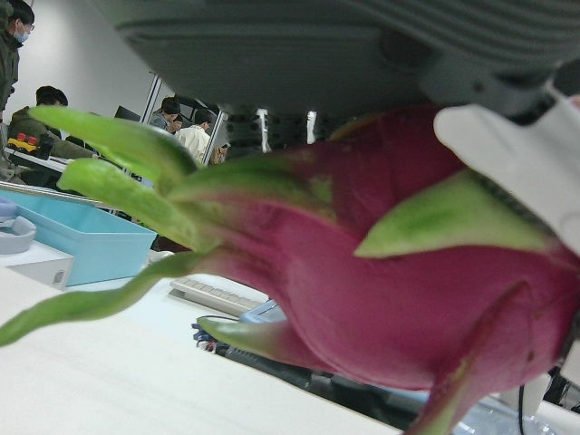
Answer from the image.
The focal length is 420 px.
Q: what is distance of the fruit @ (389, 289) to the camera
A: About 3.7 inches
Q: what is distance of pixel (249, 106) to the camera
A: About 3.9 inches
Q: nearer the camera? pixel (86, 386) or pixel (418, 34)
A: Pixel (418, 34)
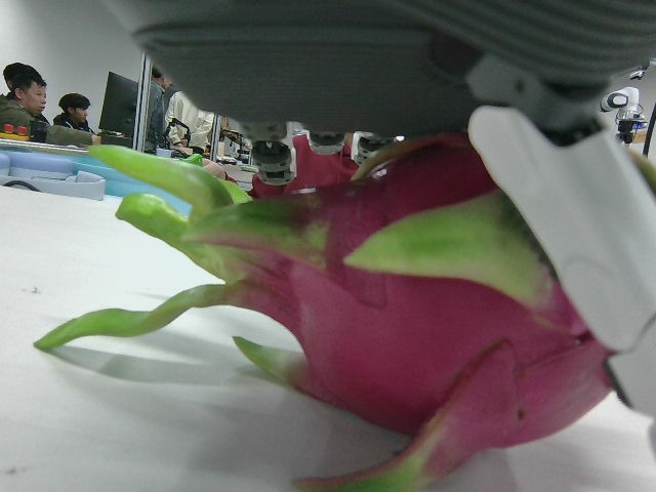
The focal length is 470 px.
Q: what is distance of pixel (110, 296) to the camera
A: About 10.2 inches
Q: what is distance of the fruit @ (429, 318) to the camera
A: About 4.7 inches
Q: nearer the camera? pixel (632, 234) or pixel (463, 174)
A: Pixel (632, 234)
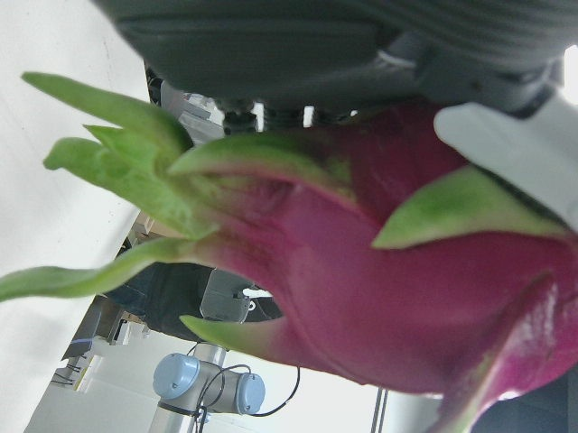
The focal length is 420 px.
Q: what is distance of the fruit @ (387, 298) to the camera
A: About 3.7 inches
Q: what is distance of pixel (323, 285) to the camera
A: About 3.9 inches
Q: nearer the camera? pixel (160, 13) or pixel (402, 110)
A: Pixel (160, 13)
